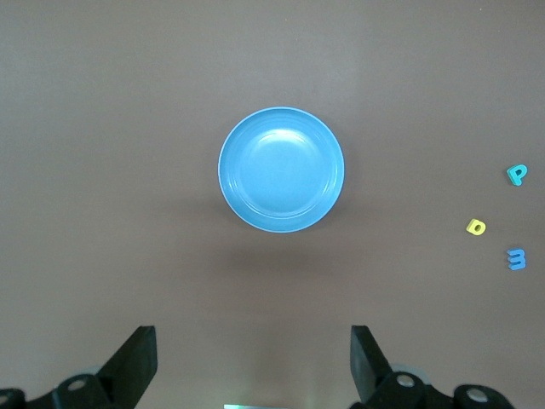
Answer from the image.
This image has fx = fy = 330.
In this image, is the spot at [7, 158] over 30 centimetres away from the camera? yes
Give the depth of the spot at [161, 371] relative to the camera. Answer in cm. 63.6 centimetres
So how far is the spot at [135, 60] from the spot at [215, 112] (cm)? 14.4 centimetres
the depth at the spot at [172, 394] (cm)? 64.7 centimetres
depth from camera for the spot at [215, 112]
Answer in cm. 52.1 centimetres
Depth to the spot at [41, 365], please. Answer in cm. 63.9 centimetres
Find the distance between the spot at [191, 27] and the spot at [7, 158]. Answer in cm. 37.7 centimetres
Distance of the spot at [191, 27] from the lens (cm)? 49.3 centimetres
